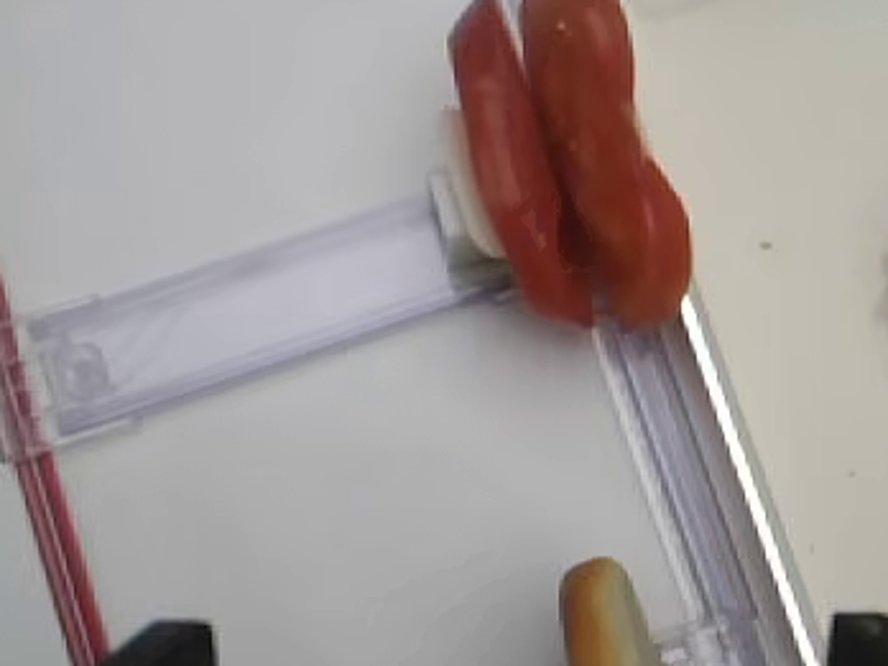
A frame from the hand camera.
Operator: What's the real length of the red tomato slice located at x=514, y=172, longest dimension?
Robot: Roughly 77 mm.
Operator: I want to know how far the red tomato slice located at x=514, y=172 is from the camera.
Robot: Approximately 293 mm.
